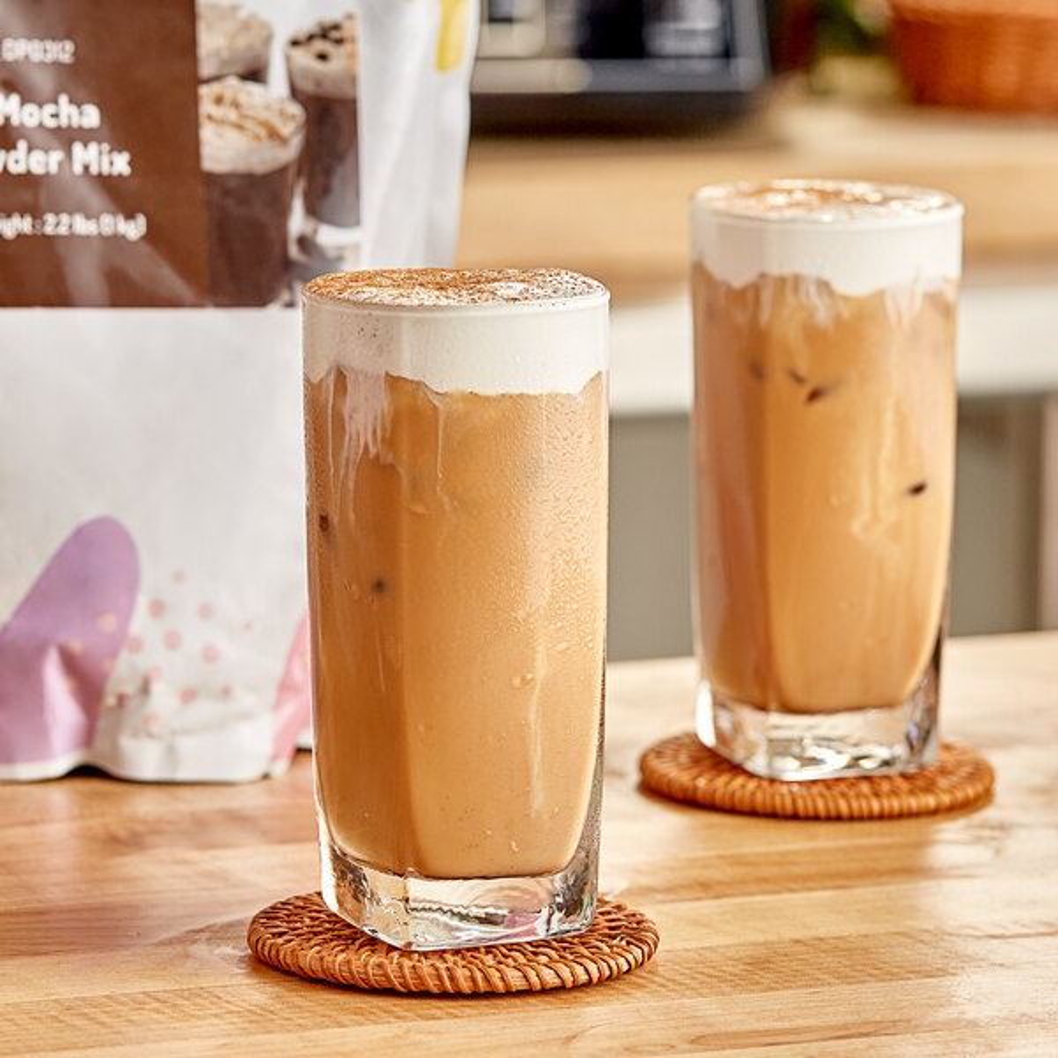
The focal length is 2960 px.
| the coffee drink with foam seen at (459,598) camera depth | 675mm |
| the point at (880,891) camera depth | 741mm |
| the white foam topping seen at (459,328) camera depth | 661mm |
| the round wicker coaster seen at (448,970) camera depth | 680mm |
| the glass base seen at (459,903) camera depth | 695mm |
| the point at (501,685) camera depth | 681mm |
